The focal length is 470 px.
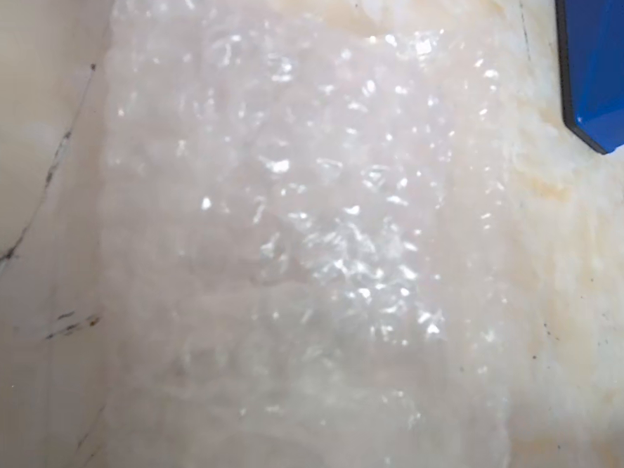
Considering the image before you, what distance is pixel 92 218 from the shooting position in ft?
0.43

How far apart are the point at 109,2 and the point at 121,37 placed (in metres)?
0.01

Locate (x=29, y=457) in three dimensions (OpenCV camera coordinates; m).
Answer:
(-0.064, 0.048, 0.114)

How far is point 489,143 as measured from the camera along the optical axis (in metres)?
0.26

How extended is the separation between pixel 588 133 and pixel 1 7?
13.31 inches

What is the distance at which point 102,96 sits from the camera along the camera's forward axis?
139mm

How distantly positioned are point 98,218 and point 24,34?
0.157 feet

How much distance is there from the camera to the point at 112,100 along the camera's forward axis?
5.51 inches

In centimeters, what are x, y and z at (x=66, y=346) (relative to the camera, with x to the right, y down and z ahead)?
(-5.9, 2.6, 12.2)

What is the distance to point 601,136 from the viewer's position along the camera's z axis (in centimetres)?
32.6

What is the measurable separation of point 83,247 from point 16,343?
2.6cm

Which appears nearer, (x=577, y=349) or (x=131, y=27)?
(x=131, y=27)

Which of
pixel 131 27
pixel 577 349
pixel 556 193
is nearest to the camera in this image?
pixel 131 27

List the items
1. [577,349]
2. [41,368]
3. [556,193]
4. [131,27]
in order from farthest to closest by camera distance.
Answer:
[556,193]
[577,349]
[131,27]
[41,368]

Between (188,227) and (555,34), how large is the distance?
32.5 centimetres

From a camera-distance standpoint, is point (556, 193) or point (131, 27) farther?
point (556, 193)

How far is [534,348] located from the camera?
24.7 cm

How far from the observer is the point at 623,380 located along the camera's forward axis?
307 mm

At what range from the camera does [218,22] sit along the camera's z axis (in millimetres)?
165

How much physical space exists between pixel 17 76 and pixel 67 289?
0.171 feet

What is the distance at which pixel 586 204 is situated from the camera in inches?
12.63

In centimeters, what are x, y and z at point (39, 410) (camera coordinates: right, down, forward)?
(-6.3, 3.9, 11.7)
